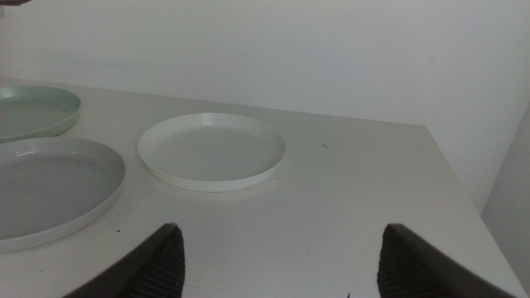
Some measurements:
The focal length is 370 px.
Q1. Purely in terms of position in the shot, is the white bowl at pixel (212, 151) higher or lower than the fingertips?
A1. Higher.

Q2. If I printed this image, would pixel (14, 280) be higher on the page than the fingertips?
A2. No.

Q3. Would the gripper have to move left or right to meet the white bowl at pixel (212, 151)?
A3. Left.

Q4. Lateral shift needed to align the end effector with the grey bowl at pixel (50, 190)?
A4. 23.4 centimetres left.

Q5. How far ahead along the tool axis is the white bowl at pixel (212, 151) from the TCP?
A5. 36.3 centimetres.

